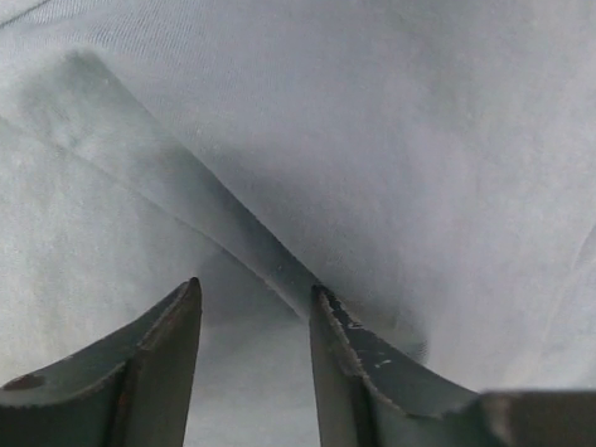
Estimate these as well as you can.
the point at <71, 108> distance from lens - 13 cm
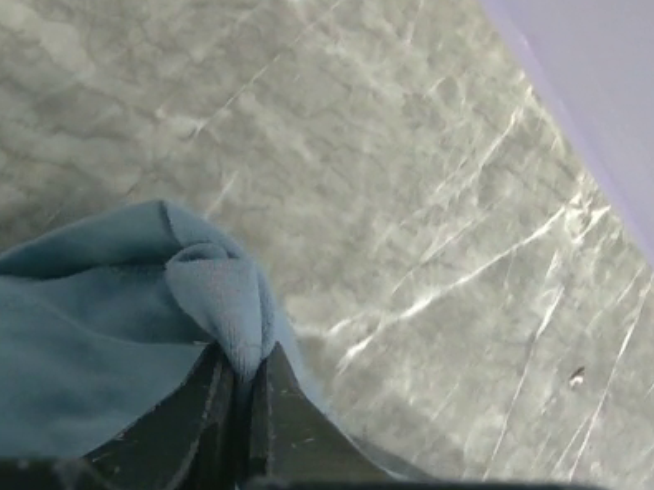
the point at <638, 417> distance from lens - 47 cm
